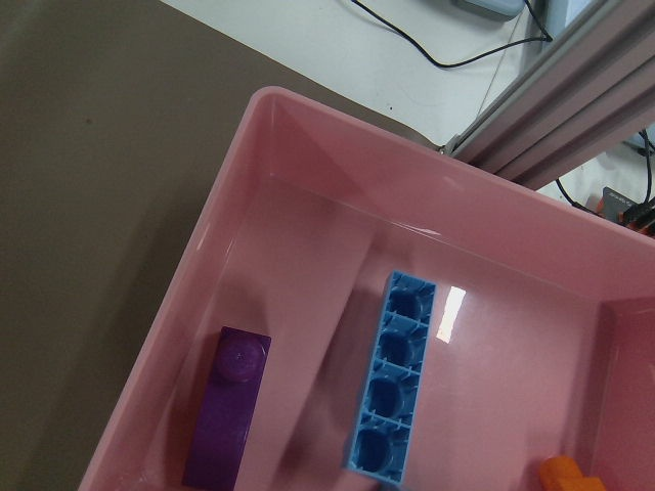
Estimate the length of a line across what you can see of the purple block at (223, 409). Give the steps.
True size: about 3.0 cm
Edge pixels: (201, 404), (252, 417)
Apparent size = sqrt((252 - 201)^2 + (417 - 404)^2) = 53 px
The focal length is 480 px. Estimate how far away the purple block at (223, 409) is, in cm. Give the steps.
Depth = focal length * true size / apparent size = 480 * 3.0 / 53 = 27.2 cm
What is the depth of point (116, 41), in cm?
36.2
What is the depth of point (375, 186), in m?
0.324
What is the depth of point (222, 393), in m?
0.277
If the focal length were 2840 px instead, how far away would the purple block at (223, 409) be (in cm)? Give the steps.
Depth = focal length * true size / apparent size = 2840 * 3.0 / 53 = 160.8 cm
